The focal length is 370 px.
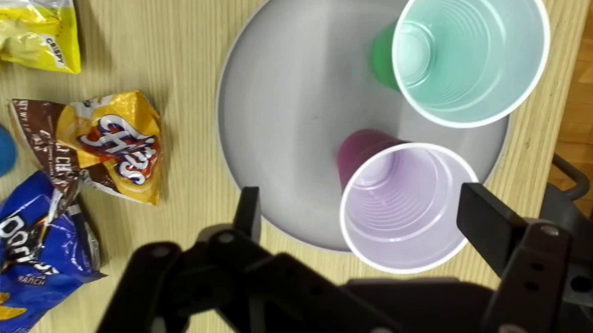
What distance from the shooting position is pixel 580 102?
118.2 centimetres

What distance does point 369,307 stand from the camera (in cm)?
7.8

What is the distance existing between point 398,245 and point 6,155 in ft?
1.13

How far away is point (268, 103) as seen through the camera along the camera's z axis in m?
0.34

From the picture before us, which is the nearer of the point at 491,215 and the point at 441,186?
the point at 491,215

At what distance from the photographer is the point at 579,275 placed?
0.373 feet

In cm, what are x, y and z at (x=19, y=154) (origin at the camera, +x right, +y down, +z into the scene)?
(-25.9, -1.1, 34.1)

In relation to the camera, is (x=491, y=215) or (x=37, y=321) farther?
(x=37, y=321)

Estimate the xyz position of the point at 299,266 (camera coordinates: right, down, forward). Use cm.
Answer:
(0.1, 2.5, 9.4)

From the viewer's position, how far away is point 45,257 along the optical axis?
12.85 inches

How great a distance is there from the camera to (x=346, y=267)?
0.40 m

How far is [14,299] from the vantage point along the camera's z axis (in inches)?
13.08

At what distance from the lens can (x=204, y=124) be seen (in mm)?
346

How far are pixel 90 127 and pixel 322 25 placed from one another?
0.704ft

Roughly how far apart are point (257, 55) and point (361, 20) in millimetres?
96

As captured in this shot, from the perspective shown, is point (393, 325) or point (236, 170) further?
point (236, 170)

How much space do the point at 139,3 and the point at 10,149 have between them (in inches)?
6.99

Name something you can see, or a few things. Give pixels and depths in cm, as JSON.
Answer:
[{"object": "orange-brown bag", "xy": [115, 146], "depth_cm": 31.0}, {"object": "grey plate", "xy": [277, 81], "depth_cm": 33.7}, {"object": "pink cup", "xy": [405, 204], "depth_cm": 31.1}]
